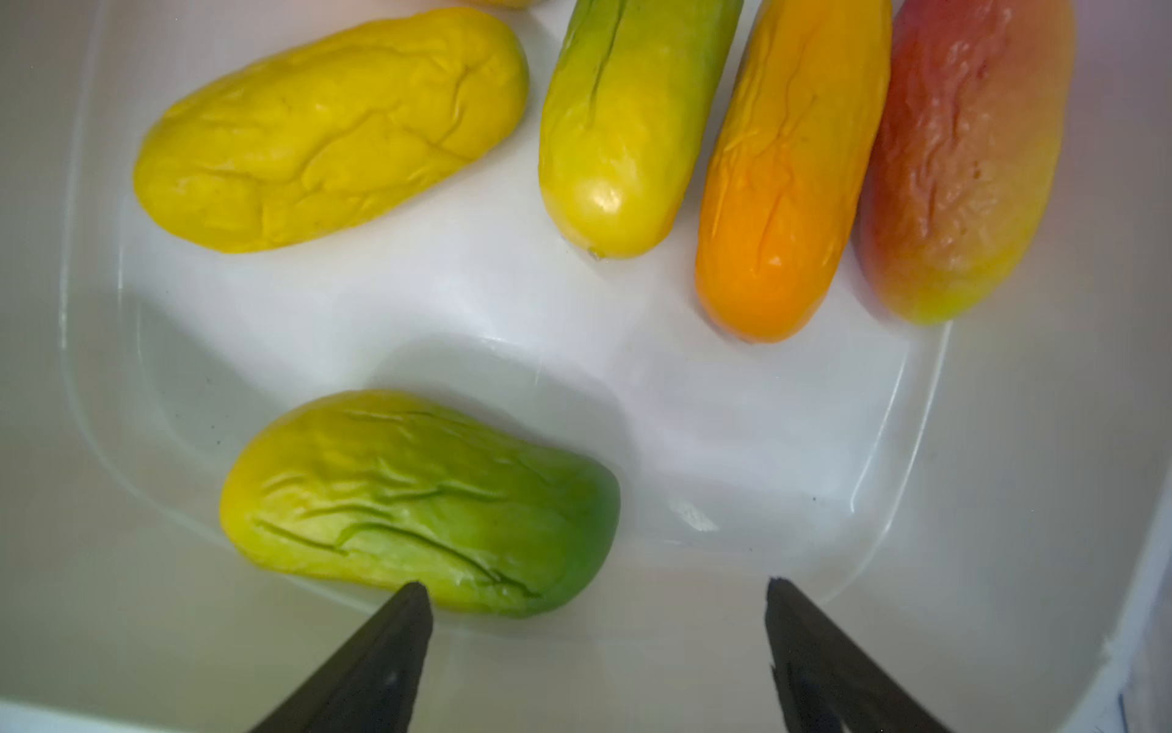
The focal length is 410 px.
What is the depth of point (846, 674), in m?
0.067
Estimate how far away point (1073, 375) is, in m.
0.136
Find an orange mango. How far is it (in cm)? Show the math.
Location: (787, 166)
Edges: (717, 144), (862, 182)
Apparent size = √((862 − 717)² + (182 − 144)²) = 150 px
Physical size ≈ 4.5 cm
Depth = focal length × physical size ÷ apparent size = 410 × 4.5 ÷ 150 = 12.3 cm
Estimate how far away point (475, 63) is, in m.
0.125
